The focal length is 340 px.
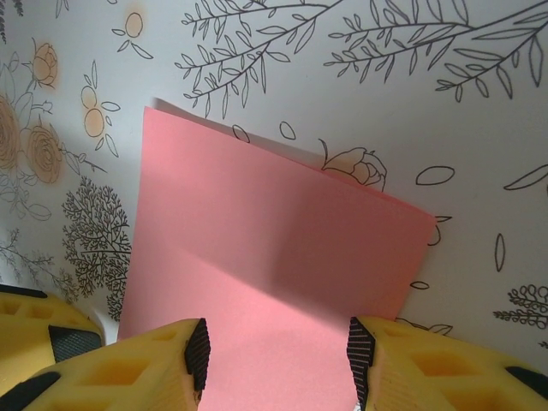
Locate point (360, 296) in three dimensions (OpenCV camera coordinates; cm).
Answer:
(2.3, 2.5, 9.1)

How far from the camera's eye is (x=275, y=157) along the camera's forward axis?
0.314 ft

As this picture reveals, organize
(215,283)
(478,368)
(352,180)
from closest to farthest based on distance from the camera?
(478,368), (352,180), (215,283)

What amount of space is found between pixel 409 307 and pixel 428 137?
43 millimetres

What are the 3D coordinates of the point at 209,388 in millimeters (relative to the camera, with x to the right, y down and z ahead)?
(-26, 70, 127)

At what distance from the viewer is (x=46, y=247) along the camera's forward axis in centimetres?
16.8

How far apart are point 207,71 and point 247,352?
3.67 inches

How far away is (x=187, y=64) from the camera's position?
10.6 centimetres

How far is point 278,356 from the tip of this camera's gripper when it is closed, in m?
0.020

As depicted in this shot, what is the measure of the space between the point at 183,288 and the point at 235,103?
0.229ft

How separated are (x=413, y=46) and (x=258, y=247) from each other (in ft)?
0.223

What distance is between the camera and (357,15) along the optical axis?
79mm

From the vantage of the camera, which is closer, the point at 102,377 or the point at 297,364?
the point at 102,377

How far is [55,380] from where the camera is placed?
6.1 cm

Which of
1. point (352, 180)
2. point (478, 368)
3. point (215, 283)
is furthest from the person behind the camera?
point (215, 283)

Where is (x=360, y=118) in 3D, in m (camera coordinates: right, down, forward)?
(0.021, -0.022, 0.083)

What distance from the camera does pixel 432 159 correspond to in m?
0.077

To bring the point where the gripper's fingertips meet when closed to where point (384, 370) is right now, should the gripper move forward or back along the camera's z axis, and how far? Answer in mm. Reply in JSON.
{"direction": "back", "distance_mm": 24}

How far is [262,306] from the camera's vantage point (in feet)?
0.353

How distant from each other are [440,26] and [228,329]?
0.108m

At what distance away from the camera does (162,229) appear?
12.4 cm

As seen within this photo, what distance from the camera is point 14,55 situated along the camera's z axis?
0.153 metres

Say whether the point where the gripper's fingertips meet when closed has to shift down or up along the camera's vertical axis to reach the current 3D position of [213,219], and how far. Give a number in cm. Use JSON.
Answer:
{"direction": "up", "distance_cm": 3.1}

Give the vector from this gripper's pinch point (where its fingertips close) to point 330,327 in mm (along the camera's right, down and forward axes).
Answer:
(14, 0, 4)

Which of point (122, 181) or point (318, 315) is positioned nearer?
point (318, 315)

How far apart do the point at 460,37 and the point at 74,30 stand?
0.137 m

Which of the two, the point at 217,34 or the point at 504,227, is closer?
the point at 504,227
